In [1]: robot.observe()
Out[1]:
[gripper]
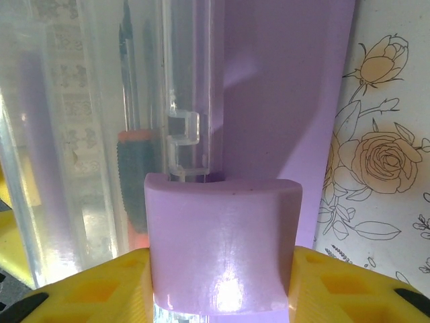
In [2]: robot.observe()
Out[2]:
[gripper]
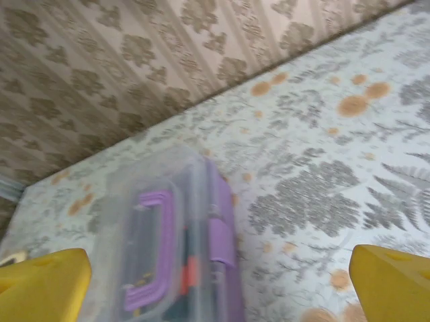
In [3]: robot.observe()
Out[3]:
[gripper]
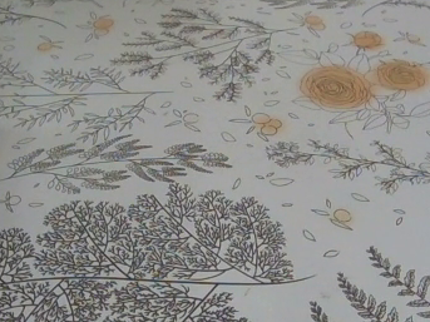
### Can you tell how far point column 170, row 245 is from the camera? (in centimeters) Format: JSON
{"result_cm": 20.6}

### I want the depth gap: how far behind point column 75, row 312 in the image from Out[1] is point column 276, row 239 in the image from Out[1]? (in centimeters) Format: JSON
{"result_cm": 2.1}

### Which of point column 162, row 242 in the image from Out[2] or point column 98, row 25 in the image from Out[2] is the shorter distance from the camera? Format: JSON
{"result": "point column 162, row 242 in the image from Out[2]"}

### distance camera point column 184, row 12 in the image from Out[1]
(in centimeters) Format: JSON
{"result_cm": 7.7}

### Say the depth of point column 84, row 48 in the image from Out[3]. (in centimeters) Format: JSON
{"result_cm": 30.8}

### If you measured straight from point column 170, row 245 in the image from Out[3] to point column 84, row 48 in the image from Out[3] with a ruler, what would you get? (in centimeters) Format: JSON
{"result_cm": 16.0}

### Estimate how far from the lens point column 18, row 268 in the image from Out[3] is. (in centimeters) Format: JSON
{"result_cm": 19.6}

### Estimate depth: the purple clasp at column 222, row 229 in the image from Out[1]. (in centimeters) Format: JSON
{"result_cm": 7.7}

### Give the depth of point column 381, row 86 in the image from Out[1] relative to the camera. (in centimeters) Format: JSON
{"result_cm": 10.3}

